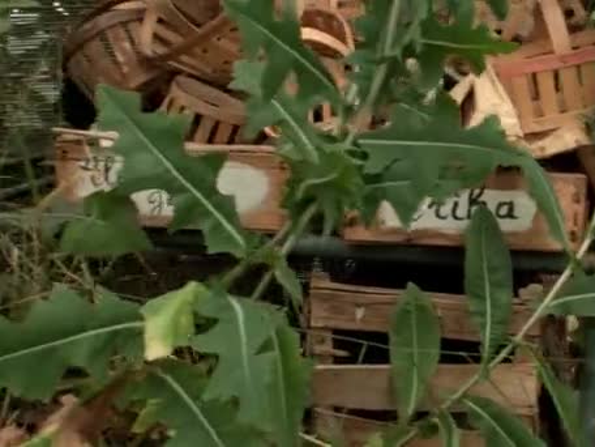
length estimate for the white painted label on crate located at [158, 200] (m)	0.23
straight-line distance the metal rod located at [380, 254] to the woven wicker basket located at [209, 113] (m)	0.28
